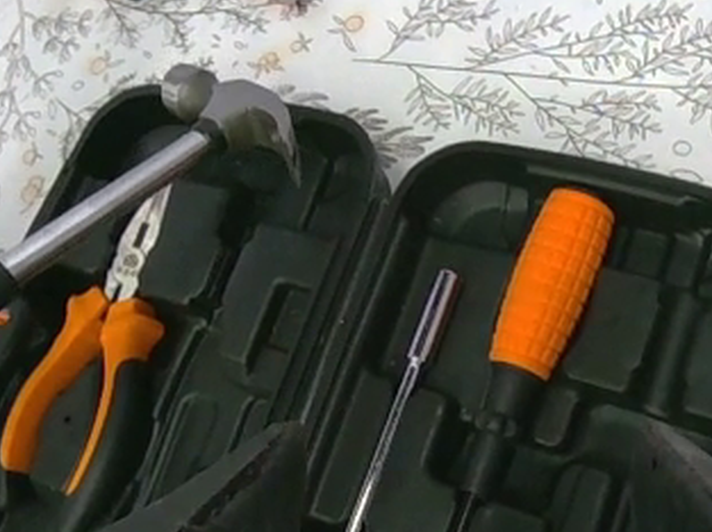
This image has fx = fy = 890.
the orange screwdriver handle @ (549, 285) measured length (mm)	62
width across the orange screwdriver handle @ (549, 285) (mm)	26
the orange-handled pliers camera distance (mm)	342
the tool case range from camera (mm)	327
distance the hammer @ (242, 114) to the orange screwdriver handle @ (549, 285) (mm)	118
